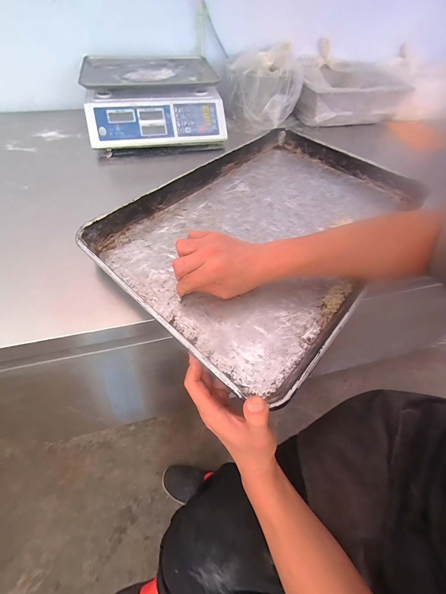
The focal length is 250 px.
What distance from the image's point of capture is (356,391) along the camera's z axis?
3.702 ft

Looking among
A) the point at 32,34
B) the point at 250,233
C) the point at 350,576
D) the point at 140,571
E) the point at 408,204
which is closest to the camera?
the point at 350,576

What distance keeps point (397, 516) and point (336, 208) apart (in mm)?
532

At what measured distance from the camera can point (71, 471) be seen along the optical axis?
0.940m

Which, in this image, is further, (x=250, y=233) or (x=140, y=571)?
(x=140, y=571)

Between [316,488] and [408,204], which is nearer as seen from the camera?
[316,488]

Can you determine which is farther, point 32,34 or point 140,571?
point 140,571

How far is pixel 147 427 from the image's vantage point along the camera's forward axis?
1017mm

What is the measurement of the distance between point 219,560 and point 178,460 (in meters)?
0.766

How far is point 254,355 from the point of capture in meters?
0.348

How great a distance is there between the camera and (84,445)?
960 mm

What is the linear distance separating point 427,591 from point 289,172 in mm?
729

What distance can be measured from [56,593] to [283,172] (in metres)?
1.361

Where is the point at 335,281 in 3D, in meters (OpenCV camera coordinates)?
(0.191, -0.026, 0.428)

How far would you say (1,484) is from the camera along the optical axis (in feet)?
2.937

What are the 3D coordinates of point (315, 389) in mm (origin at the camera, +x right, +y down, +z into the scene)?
(418, 417, 1135)

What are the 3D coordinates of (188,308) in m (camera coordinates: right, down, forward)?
(-0.052, 0.018, 0.384)

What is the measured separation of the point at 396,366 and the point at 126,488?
4.165 ft

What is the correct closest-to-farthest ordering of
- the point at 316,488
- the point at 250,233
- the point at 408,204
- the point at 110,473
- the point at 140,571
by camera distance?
the point at 316,488 → the point at 250,233 → the point at 408,204 → the point at 140,571 → the point at 110,473

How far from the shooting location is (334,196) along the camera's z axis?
1.898ft

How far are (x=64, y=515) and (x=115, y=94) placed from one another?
4.187 ft

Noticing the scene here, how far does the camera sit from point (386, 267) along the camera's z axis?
0.357 m

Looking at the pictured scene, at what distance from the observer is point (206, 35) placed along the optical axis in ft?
2.399
